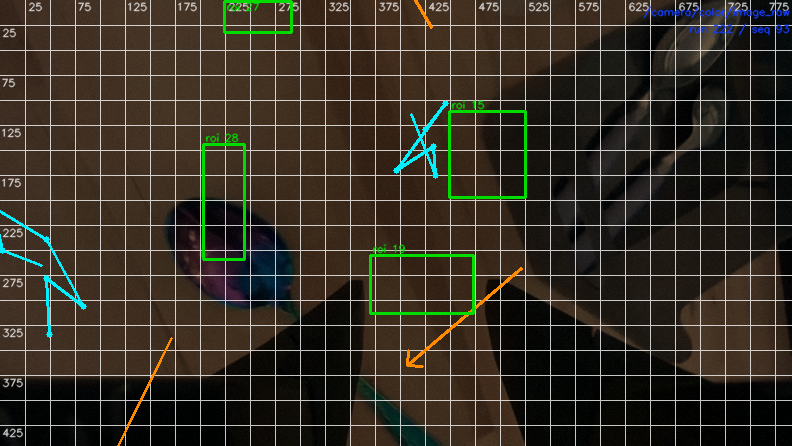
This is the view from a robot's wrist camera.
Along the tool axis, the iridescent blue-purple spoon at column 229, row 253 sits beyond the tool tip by 0.055 m.
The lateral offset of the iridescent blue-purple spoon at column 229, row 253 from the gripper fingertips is 0.078 m left.
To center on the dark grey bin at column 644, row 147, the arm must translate right.
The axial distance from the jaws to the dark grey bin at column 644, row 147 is 0.147 m.
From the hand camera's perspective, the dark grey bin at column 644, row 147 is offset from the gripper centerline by 0.015 m up.
